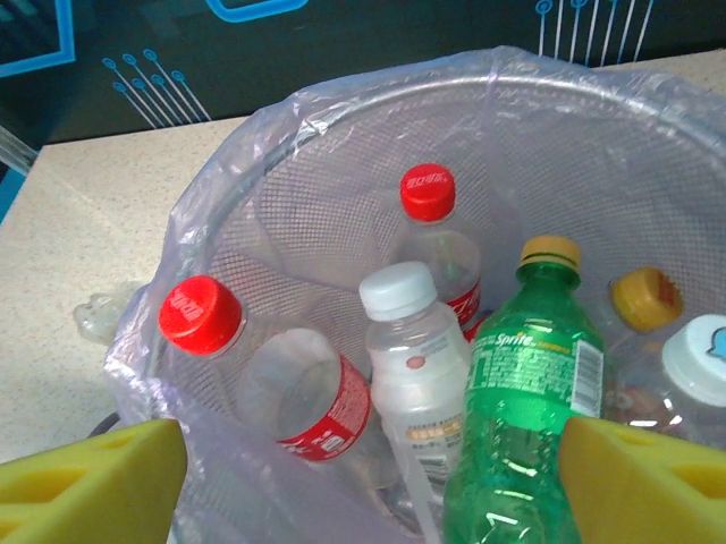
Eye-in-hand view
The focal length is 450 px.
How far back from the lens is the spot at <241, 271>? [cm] The depth of the spot at <241, 271> is 23 centimetres.
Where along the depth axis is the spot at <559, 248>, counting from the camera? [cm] Along the camera's viewing axis, the spot at <559, 248> is 22 centimetres out.
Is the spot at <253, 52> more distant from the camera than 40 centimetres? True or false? true
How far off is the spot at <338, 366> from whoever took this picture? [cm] The estimated depth of the spot at <338, 366> from the camera is 23 centimetres.
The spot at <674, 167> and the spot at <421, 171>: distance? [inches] As the crow flies, the spot at <674, 167> to the spot at <421, 171> is 5 inches.
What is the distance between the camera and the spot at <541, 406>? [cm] The distance from the camera to the spot at <541, 406> is 18 centimetres.
